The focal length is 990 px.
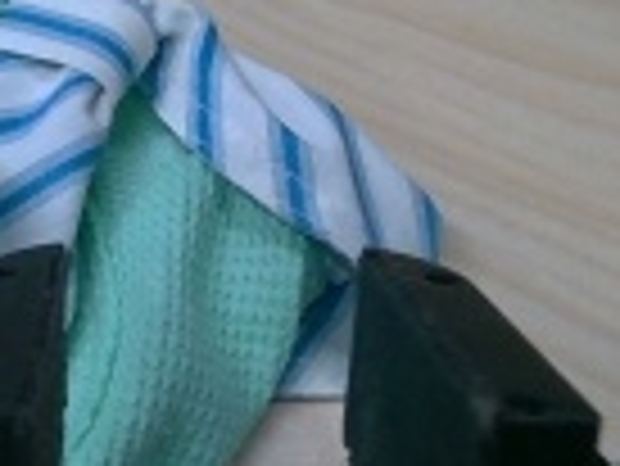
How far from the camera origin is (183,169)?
6.18 inches

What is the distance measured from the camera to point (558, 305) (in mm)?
174

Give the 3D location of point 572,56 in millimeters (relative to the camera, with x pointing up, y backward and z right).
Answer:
(35, -208, 50)

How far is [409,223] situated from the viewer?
0.17 metres

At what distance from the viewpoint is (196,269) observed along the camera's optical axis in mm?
152

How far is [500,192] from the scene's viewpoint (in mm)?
188

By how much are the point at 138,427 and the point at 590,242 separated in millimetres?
88

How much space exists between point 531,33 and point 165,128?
3.45 inches

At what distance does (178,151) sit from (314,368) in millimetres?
42

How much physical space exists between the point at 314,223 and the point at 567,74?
7.4 cm

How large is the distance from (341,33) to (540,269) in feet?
0.22

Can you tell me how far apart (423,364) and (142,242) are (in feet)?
0.24

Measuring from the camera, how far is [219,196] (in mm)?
158

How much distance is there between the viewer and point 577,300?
17.5 centimetres

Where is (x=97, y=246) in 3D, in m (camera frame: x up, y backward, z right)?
(-0.002, -0.150, -0.033)

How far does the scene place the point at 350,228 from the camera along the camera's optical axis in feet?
0.53

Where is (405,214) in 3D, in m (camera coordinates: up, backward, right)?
(0.003, -0.168, 0.015)

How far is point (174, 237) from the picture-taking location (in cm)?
15.1
